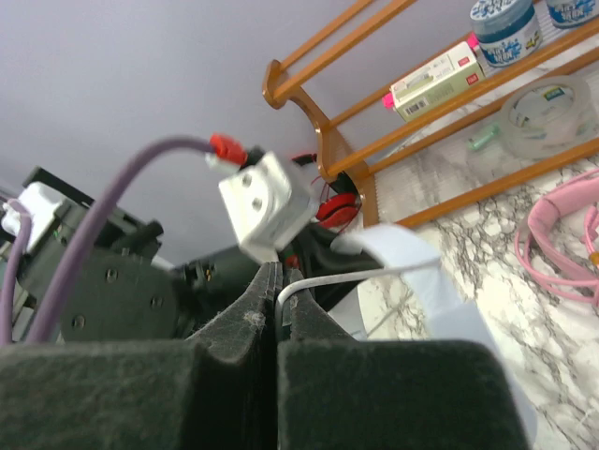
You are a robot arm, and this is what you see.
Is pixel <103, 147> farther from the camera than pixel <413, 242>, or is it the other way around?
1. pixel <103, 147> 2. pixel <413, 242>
1
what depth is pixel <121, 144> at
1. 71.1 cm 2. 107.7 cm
1
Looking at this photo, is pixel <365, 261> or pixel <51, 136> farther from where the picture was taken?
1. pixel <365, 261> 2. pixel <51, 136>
2
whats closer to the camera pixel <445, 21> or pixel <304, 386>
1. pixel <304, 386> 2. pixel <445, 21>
1
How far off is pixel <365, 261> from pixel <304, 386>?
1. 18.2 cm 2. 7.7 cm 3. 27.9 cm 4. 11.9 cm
3
